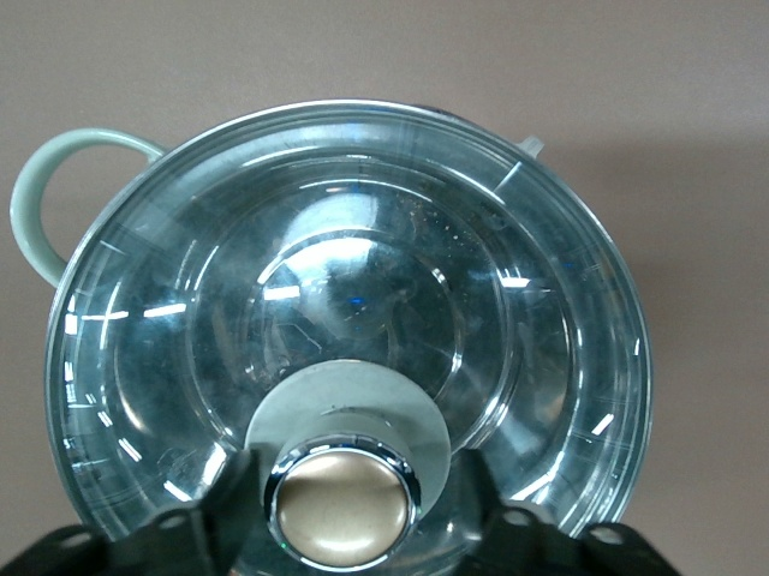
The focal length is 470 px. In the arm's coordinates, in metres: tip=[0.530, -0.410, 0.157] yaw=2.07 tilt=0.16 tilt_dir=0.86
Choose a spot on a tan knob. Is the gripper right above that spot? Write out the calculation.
Tan knob: pixel (343, 514)
Going straight down, the gripper lands at: (358, 468)
Offset right in the image ≈ -0.005 m
Offset up in the image ≈ 0.005 m, after correcting for the viewing angle (in raw pixels, the point is below the landing spot)
Image right, in the arm's axes = (cos(yaw), sin(yaw)) = (cos(2.07), sin(2.07)) = (-0.479, 0.878)
Image up, in the arm's axes = (-sin(yaw), cos(yaw)) = (-0.878, -0.479)
Move = offset right × image right + offset up × image up = -0.005 × (-0.479, 0.878) + 0.005 × (-0.878, -0.479) = (-0.002, -0.007) m
New position = tip + move = (0.530, -0.410) + (-0.002, -0.007) = (0.528, -0.417) m
Distance to move = √((-0.002)² + (-0.007)²) = 0.007 m
Lined up (within 0.02 m)? 0.007 < 0.02, so yes
